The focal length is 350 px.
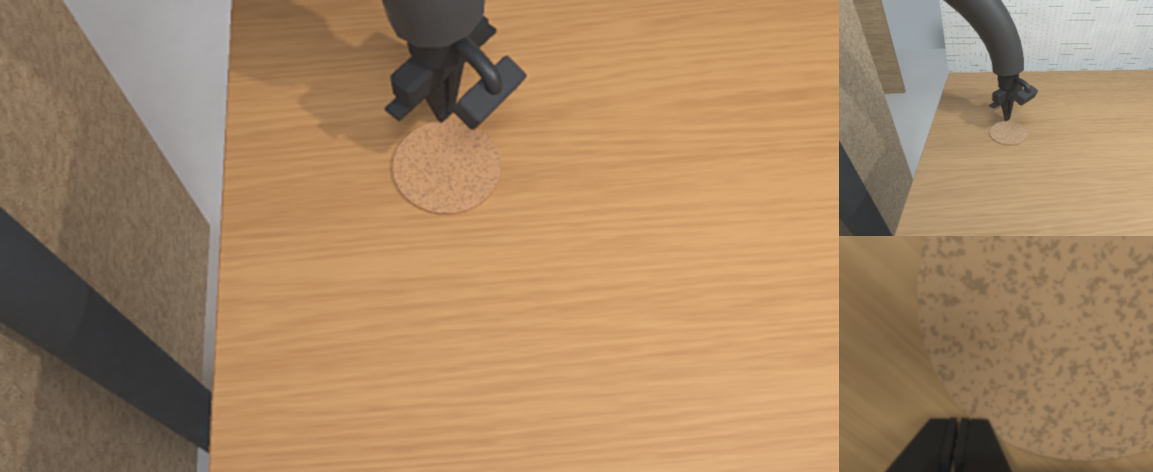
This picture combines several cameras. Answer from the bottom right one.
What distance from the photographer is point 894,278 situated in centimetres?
9.4

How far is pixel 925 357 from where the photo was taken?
10.2cm

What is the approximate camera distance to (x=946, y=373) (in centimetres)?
9.9

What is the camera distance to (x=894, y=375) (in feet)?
0.342

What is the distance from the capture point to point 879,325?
3.90 inches

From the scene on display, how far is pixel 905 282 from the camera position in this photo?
0.310 feet

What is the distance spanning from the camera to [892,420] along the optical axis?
0.109m

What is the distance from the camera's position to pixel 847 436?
0.112m
